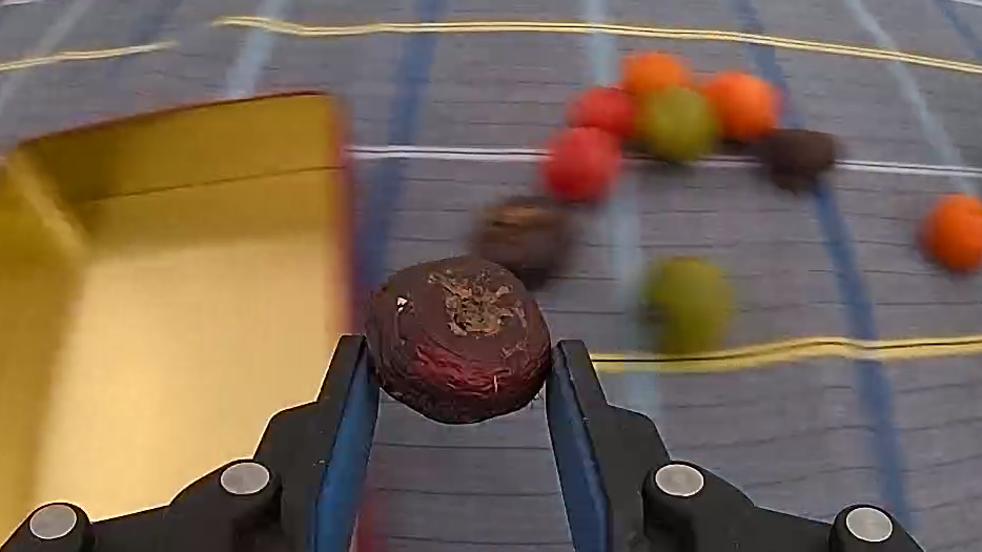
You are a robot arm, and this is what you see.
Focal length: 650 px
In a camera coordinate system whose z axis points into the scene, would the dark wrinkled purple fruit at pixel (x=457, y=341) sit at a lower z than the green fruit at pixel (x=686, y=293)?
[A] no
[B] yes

[B]

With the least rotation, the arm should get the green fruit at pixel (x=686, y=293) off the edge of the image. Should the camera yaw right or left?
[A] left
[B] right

[A]

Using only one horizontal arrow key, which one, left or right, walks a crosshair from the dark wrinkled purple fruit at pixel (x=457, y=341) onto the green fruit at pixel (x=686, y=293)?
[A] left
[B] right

[B]

